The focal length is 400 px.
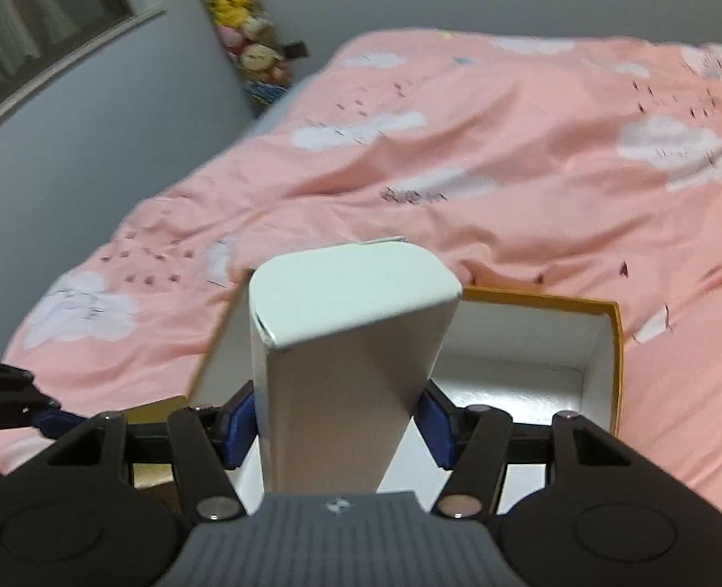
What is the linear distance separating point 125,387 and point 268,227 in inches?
9.08

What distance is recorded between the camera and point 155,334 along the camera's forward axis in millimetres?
394

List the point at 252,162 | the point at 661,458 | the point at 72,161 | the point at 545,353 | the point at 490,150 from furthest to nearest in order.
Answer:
the point at 72,161 → the point at 252,162 → the point at 490,150 → the point at 545,353 → the point at 661,458

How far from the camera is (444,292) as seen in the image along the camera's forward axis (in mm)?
91

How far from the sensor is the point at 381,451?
4.95 inches

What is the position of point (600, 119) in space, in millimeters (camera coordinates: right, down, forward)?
(290, -208, 401)

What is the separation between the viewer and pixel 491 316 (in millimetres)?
263

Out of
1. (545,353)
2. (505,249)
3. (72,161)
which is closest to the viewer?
(545,353)

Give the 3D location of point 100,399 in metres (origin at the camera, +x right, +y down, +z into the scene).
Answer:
(-0.246, 0.101, 0.323)

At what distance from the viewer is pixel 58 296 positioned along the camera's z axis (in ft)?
1.43

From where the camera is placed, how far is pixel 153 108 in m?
1.27

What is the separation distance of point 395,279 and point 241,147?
54.8 cm

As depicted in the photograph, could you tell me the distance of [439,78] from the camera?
556mm

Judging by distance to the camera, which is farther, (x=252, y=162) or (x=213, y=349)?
(x=252, y=162)

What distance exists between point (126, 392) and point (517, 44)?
88.9cm

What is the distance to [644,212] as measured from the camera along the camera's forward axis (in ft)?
1.13

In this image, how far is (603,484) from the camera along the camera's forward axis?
0.06 meters

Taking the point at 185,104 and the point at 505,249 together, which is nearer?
the point at 505,249

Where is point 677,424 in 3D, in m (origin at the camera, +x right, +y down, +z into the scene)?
(0.202, 0.081, 0.192)

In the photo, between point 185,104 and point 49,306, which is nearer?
point 49,306

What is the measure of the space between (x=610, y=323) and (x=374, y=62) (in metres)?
0.74

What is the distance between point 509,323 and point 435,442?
178 millimetres

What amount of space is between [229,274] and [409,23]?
142.1 centimetres
